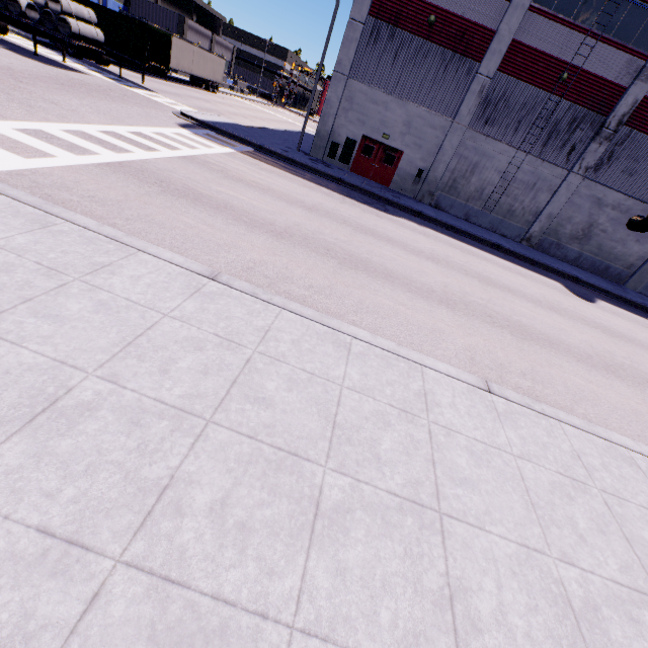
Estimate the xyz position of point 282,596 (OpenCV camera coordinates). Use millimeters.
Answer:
(-291, 1939, 2303)

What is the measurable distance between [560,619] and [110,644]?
3.51 m

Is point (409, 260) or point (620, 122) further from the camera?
point (620, 122)

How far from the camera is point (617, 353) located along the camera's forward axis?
10523mm

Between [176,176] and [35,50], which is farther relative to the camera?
[35,50]

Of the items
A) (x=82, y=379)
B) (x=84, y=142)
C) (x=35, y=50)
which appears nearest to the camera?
(x=82, y=379)

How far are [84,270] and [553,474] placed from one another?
6.91 meters

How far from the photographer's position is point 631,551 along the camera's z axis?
3.72 metres

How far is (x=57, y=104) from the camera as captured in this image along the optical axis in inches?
464

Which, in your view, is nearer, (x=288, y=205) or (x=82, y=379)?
(x=82, y=379)

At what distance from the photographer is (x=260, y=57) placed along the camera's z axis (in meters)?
75.3

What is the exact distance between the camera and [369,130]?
2128 centimetres

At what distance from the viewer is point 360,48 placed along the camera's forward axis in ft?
63.4

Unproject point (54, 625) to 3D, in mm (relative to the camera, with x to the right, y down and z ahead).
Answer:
(-1538, 1717, 1847)

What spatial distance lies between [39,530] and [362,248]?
9572mm

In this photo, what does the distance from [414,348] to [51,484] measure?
5503 millimetres

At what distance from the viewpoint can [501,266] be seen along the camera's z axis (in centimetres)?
1543

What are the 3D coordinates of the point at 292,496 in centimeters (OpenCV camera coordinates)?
(-29, 155, 290)

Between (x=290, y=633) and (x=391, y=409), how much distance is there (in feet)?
8.43

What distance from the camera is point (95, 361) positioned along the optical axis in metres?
3.33

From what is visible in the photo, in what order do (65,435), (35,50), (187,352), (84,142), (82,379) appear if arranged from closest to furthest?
(65,435) < (82,379) < (187,352) < (84,142) < (35,50)

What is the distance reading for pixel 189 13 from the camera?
5550cm

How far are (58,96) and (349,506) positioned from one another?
18052 mm
